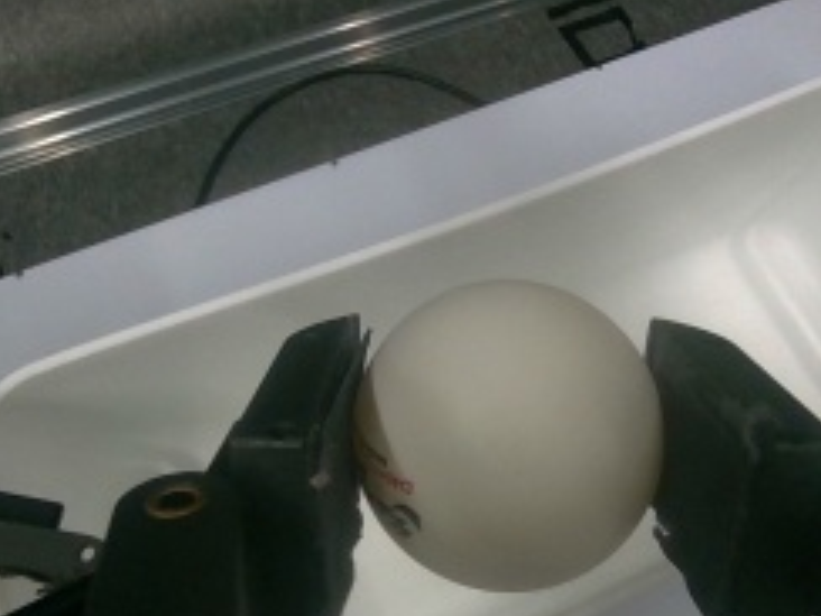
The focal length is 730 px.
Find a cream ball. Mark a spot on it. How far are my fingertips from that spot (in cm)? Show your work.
Where the fingertips would meet: at (487, 382), depth ≈ 11.2 cm
Cream ball: at (509, 432), depth ≈ 8.2 cm
Ahead = object depth − fingertip depth = 8.2 − 11.2 = -3.0 cm
Right of the fingertips ≈ 0.0 cm
Down from the fingertips ≈ 0.4 cm
Distance = √(ahead² + right² + down²) = √((-3.0)² + 0.0² + 0.4²) = 3.0 cm
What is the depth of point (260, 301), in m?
0.174
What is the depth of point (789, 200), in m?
0.267
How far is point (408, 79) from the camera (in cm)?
115.2
